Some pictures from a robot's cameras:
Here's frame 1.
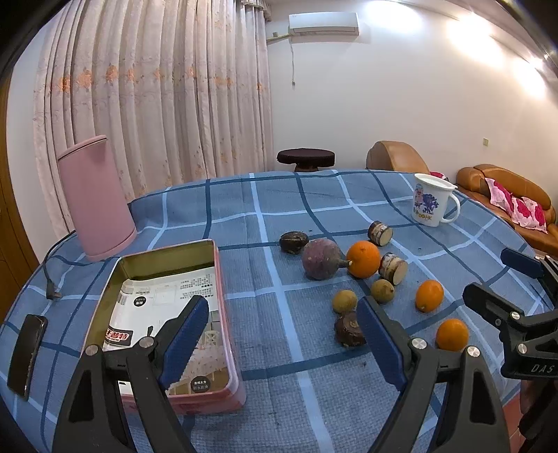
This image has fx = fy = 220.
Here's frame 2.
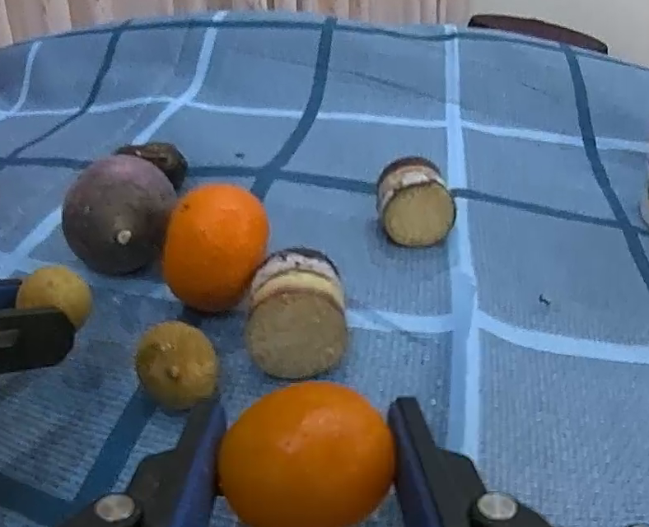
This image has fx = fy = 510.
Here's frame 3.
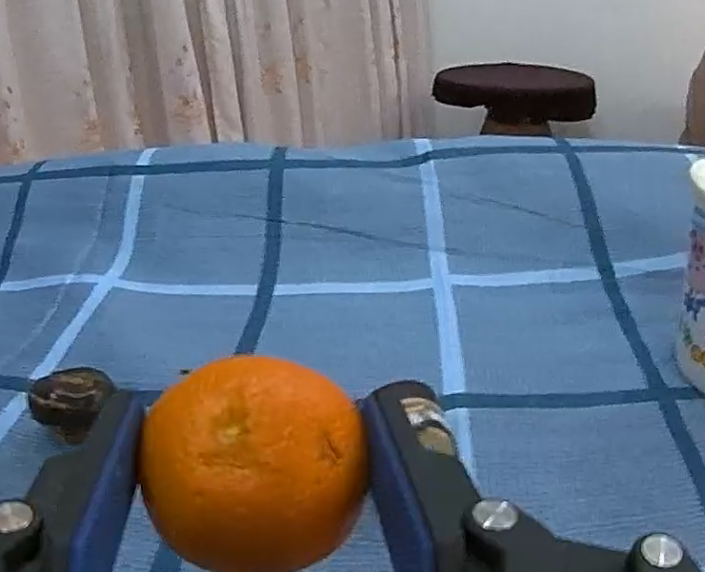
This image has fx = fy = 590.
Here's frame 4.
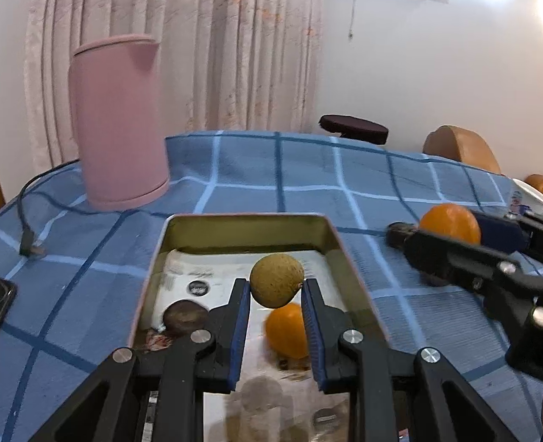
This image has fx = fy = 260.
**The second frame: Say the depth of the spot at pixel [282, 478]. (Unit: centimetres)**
9.4

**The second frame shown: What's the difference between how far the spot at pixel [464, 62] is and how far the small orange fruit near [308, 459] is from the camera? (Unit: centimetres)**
27.7

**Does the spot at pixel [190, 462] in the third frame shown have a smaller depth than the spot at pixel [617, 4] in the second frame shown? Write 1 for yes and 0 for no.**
1

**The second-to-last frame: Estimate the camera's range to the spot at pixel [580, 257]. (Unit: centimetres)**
34.3

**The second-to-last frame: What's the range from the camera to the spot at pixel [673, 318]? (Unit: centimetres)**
29.9

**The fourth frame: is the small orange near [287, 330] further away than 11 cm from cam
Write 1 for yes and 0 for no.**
1

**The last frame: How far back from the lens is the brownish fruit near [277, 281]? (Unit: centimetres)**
11.4

